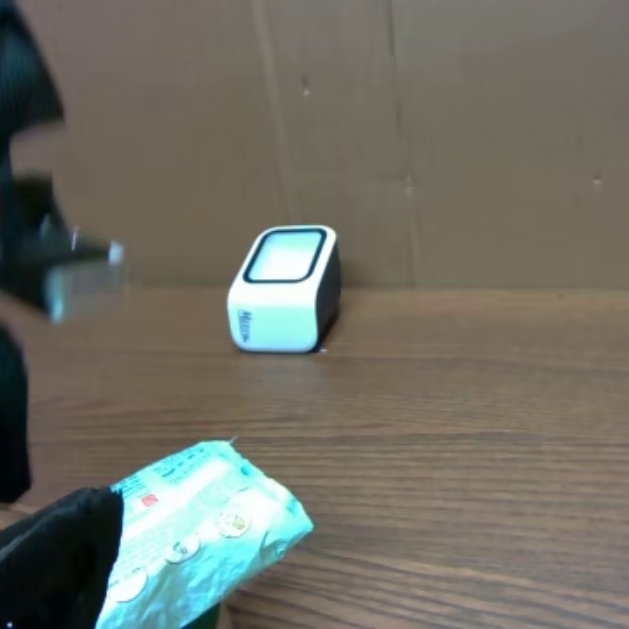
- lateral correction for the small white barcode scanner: Left.
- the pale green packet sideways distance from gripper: Left by 0.066 meters.
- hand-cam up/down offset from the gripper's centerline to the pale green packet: Down by 0.088 meters.
